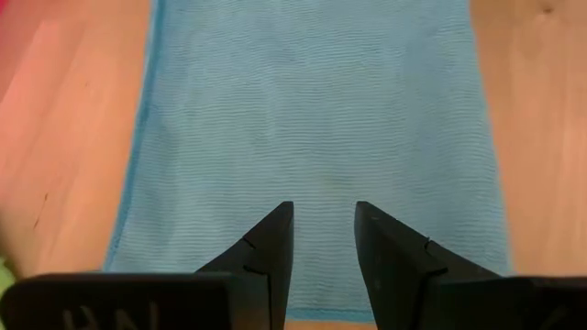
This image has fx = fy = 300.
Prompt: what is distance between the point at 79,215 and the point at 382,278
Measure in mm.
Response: About 180 mm

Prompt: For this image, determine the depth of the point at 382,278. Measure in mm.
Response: About 79 mm

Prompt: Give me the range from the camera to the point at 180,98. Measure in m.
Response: About 0.184 m

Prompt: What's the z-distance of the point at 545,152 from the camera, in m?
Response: About 0.138 m

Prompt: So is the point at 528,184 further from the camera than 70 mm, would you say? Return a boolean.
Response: True

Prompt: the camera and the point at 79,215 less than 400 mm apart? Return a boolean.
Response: True

